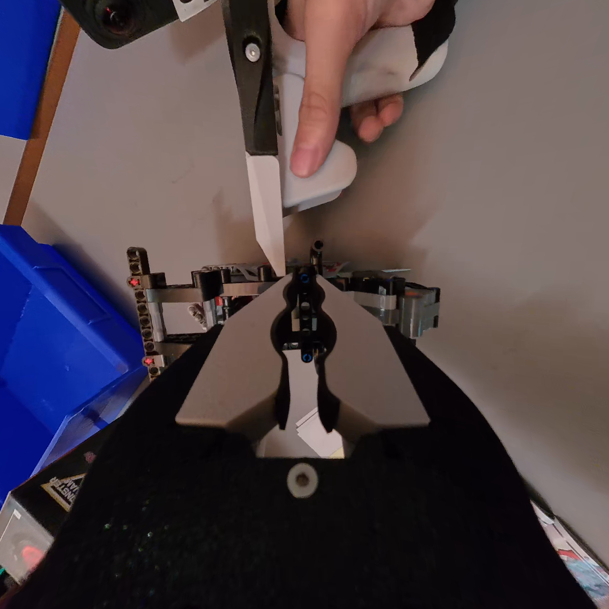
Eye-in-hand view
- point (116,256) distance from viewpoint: 0.28 m
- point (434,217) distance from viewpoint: 0.19 m
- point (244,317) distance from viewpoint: 0.10 m
